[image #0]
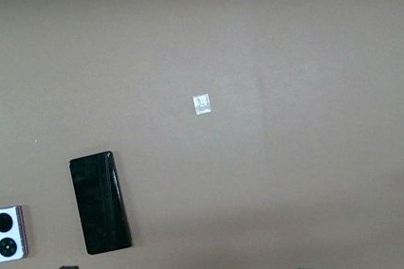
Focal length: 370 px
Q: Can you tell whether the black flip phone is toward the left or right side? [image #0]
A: left
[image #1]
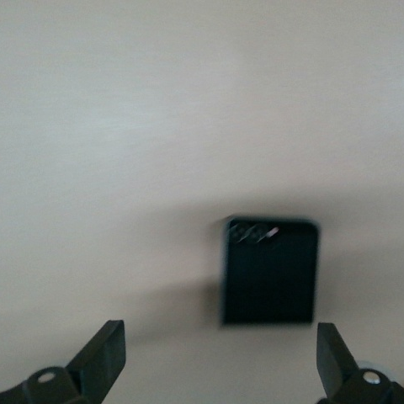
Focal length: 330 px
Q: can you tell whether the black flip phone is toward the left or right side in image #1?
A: right
